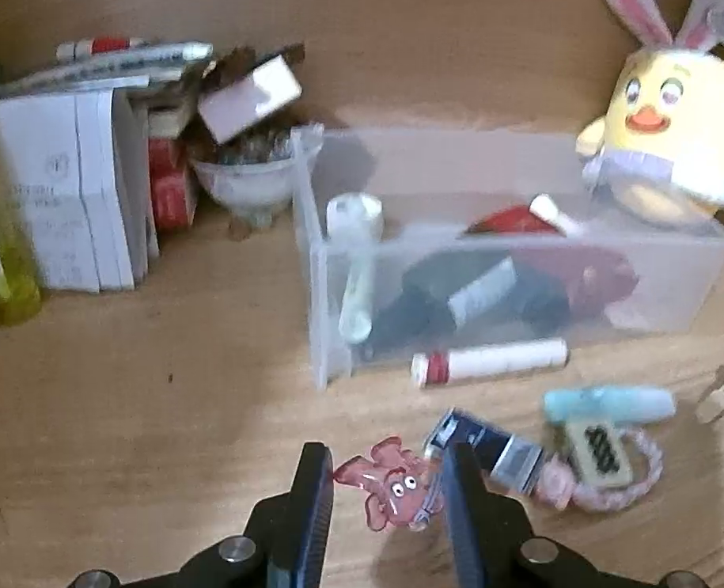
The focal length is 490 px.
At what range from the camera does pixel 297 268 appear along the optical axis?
1.051ft

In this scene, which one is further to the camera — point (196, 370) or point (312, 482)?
point (196, 370)

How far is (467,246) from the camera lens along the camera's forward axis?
0.202 m

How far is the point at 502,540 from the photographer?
0.076 meters

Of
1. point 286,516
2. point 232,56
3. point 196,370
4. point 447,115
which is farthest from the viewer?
point 447,115

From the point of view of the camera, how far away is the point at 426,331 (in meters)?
0.233

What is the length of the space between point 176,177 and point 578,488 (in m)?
0.309

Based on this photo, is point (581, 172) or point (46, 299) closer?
point (46, 299)

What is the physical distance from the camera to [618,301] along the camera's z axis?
245mm

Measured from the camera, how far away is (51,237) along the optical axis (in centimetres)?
26.8

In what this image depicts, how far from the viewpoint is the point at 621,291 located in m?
0.241

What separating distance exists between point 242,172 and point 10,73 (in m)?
0.258

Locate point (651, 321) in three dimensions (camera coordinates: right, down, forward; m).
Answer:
(0.180, 0.014, 0.264)

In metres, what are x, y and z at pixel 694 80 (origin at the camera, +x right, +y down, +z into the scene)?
(0.287, -0.197, 0.325)

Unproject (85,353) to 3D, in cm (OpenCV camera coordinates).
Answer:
(-16.0, 3.1, 24.7)

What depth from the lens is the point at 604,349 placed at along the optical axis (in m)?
0.262

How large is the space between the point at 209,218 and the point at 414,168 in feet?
0.545

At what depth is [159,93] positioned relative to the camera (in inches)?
10.74

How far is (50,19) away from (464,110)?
39.5 cm

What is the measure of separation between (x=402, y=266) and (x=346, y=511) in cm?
10.3

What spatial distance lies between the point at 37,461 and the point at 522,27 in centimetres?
50.0

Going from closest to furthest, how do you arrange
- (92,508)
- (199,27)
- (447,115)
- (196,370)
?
1. (92,508)
2. (196,370)
3. (199,27)
4. (447,115)

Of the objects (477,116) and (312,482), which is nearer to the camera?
(312,482)
